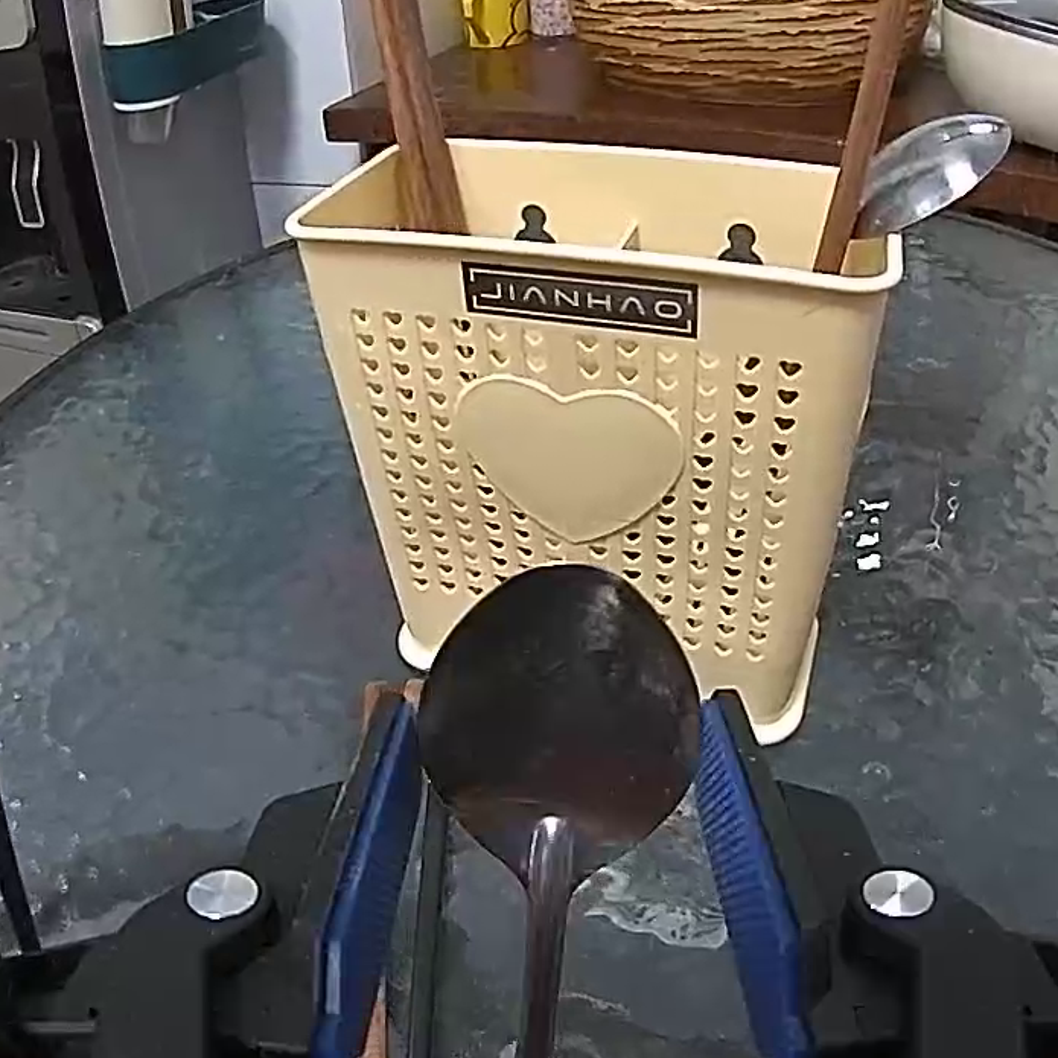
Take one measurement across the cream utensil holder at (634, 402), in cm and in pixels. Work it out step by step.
True span ≈ 13.2 cm
Edge pixels: (326, 353), (850, 465)
Apparent span = √((850 − 326)² + (465 − 353)²) = 536 px
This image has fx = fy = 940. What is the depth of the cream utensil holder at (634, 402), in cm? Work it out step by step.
Depth = focal length × true span ÷ apparent span = 940 × 13.2 ÷ 536 = 23.1 cm
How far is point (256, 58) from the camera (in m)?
0.88
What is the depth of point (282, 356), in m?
0.48
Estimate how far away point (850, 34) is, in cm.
74.5
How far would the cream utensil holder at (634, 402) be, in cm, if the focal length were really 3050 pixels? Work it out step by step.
Depth = focal length × true span ÷ apparent span = 3050 × 13.2 ÷ 536 = 75.1 cm
